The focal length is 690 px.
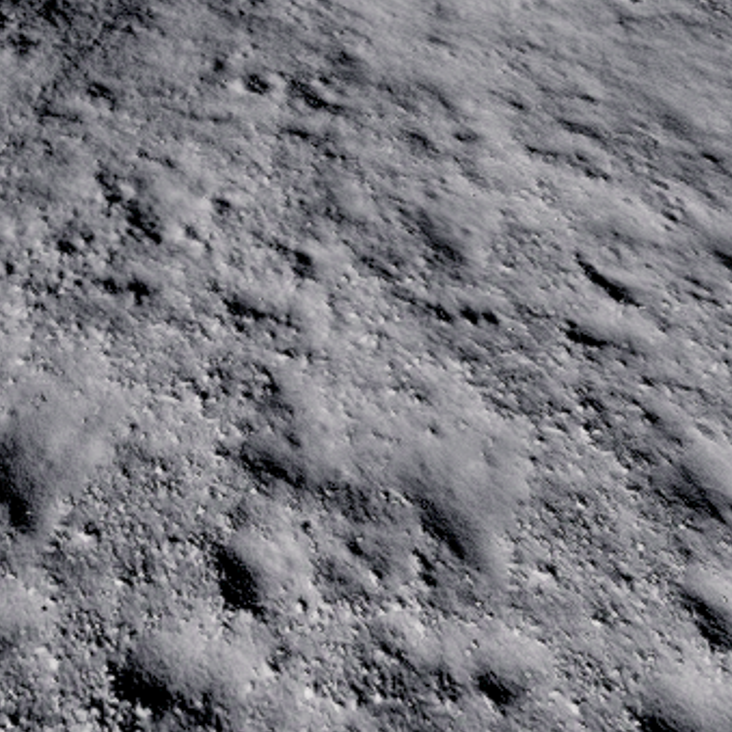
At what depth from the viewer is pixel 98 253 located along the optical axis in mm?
8911

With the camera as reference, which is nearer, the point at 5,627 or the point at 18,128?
the point at 5,627

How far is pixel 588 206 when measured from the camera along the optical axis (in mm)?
10043

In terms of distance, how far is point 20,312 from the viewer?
820cm

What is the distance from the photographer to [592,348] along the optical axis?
8.23 metres

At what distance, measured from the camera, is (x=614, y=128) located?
11526mm

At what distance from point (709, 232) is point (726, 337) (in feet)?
7.01

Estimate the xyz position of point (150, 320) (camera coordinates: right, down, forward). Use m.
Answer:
(-2.56, -0.58, 8.21)

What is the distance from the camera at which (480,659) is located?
19.7 ft

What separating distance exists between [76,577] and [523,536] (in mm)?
4002

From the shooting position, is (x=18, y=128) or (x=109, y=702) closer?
(x=109, y=702)

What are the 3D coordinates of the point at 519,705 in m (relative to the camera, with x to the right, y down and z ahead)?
(1.21, 2.62, 5.80)

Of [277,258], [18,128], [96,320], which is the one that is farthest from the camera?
[18,128]

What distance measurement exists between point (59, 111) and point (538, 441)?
931 centimetres

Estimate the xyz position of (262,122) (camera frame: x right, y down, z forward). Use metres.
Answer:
(-1.74, -4.12, 11.16)

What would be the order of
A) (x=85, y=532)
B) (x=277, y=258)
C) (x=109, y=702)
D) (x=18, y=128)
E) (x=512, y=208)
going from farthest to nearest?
(x=18, y=128), (x=512, y=208), (x=277, y=258), (x=85, y=532), (x=109, y=702)

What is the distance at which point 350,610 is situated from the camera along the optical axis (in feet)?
20.4

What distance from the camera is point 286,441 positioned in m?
7.24

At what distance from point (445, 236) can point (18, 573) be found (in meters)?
6.31

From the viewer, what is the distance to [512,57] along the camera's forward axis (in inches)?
517

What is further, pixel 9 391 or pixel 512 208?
pixel 512 208

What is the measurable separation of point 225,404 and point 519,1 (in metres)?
12.7

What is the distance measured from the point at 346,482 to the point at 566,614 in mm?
2279
